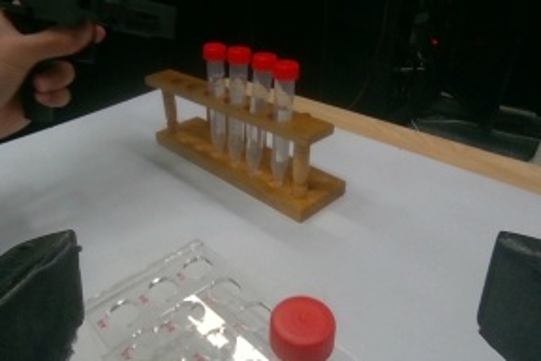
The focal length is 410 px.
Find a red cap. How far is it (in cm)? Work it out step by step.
Location: (303, 320)
Edge pixels: (271, 331), (335, 331)
Size in the image = 335 − 271 = 64 px
True size ≈ 2.0 cm
Depth = focal length × true size ÷ size in the image = 410 × 2.0 ÷ 64 = 12.8 cm
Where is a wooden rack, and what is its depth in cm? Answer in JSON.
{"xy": [312, 188], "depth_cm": 39.2}
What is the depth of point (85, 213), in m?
0.406
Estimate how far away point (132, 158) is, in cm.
49.1
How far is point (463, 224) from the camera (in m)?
0.360
